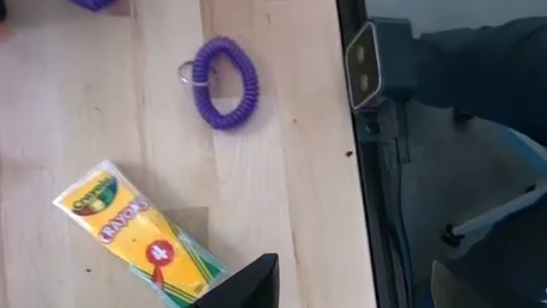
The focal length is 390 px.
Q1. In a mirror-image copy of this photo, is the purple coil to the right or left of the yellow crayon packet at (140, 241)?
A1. Left.

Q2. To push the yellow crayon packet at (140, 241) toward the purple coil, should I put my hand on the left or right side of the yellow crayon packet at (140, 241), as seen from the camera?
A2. Left.

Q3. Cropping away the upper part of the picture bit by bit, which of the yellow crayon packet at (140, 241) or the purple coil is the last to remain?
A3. The yellow crayon packet.

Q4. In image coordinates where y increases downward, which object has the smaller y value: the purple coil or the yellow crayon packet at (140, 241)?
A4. The purple coil.

